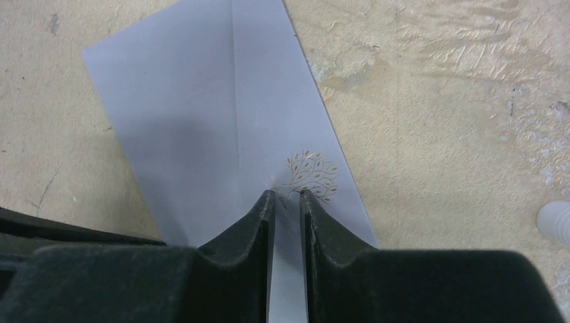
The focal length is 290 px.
1. Which has more distance from the camera: the spot at [219, 247] or the spot at [19, 41]? Tell me briefly.
The spot at [19, 41], I'd say.
2. Can you tell how far the spot at [537, 87] is from the camera, in centimeters? Round it. Tell me briefly.
Close to 14cm.
3. What's the camera's distance to the white cap seen at [555, 222], in centimeters? Round it. Tell me briefly.
Looks like 14cm.
4. Find the depth of the spot at [191, 185]. Answer in centimeters. Round it. Answer in a sentence.
That's 16cm.
